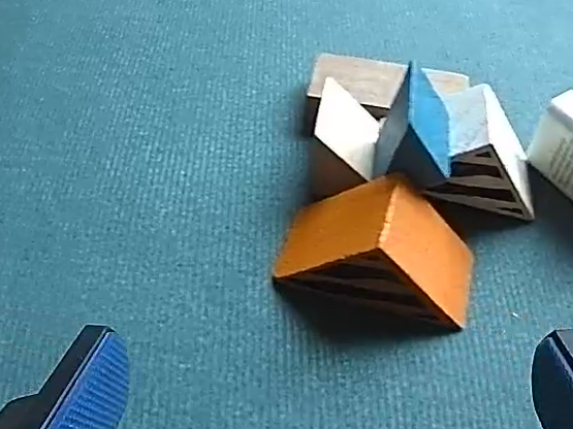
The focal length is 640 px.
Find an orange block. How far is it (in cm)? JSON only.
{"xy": [374, 244], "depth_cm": 16.3}
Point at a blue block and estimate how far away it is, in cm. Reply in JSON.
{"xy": [414, 141], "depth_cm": 17.4}
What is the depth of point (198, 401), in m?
0.157
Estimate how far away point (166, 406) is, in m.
0.155
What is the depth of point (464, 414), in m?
0.159
